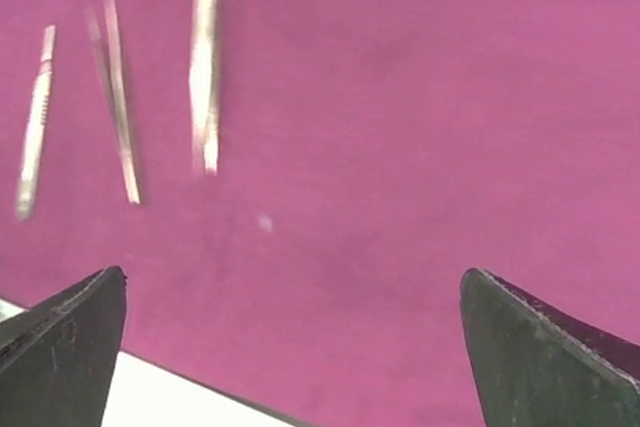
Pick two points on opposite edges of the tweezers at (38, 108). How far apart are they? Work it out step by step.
Actual size ≈ 13.4 cm
Edges: (23, 220), (49, 27)
Apparent size = √((49 - 23)² + (220 - 27)²) = 195 px
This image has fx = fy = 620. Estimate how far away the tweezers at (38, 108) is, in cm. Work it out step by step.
Distance = focal length · actual size / apparent size = 620 · 13.4 / 195 = 42.6 cm
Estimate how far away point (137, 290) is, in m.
0.409
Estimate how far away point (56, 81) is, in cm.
40.0
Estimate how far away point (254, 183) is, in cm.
36.8
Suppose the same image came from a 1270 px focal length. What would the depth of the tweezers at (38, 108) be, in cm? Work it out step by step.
Distance = focal length · actual size / apparent size = 1270 · 13.4 / 195 = 87.3 cm
